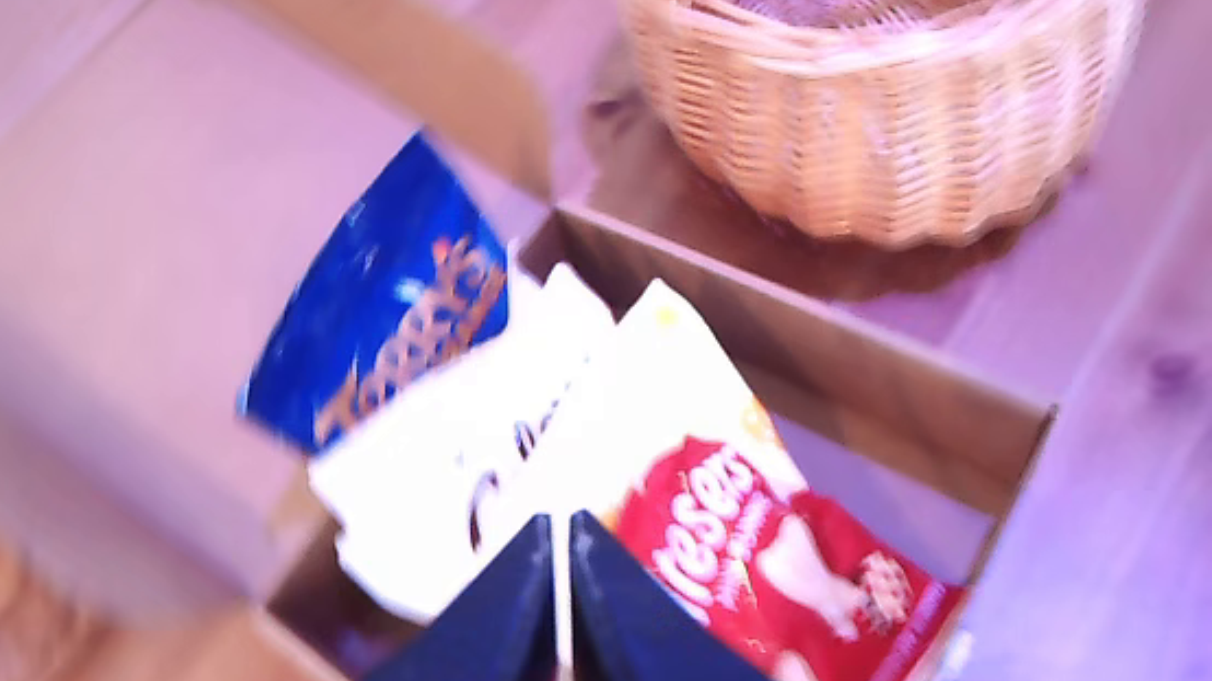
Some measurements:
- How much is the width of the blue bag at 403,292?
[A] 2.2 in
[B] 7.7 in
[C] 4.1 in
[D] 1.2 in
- A
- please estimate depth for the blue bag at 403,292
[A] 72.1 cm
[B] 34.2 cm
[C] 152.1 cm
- B
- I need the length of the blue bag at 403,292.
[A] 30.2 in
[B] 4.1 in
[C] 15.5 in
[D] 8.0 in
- B
